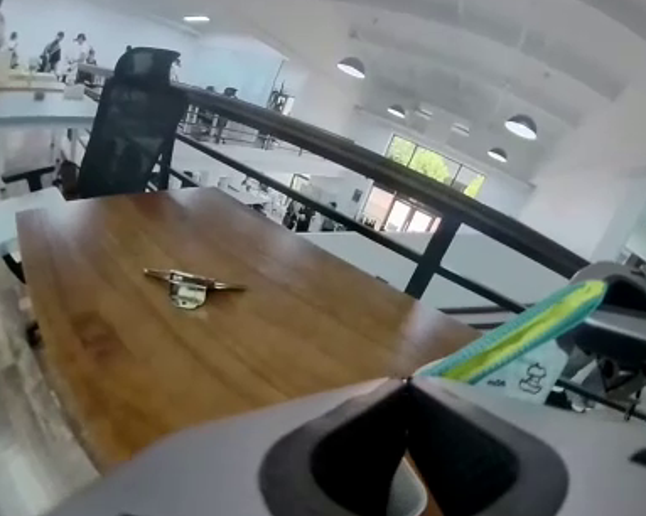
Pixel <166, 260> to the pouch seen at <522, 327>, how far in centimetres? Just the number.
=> 54.9
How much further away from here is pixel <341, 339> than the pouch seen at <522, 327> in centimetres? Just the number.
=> 32.0
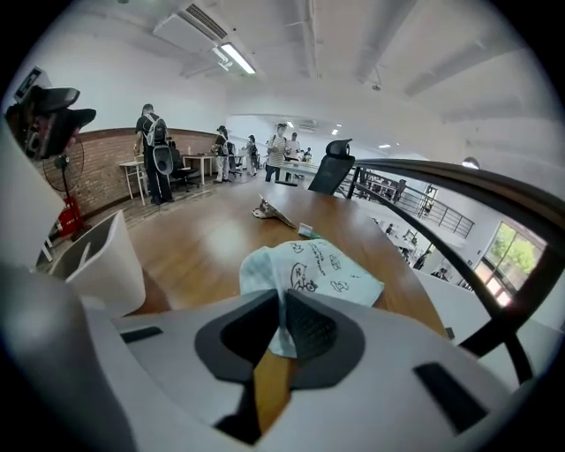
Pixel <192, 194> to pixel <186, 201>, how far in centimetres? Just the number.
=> 41.1
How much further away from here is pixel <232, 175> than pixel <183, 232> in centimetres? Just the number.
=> 407.7
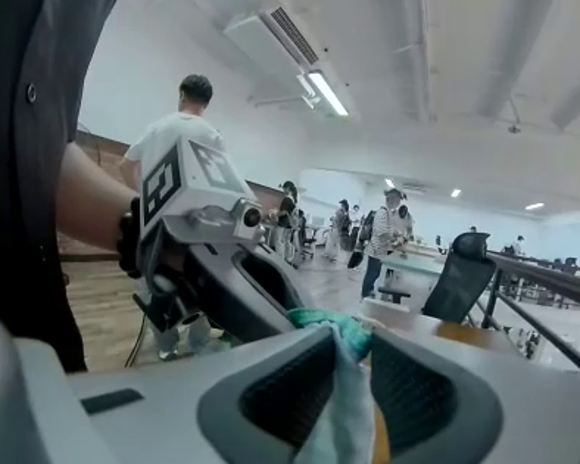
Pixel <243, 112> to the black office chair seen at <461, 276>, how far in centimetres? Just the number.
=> 381.7
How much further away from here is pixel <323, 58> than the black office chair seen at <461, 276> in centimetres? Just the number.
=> 151.3
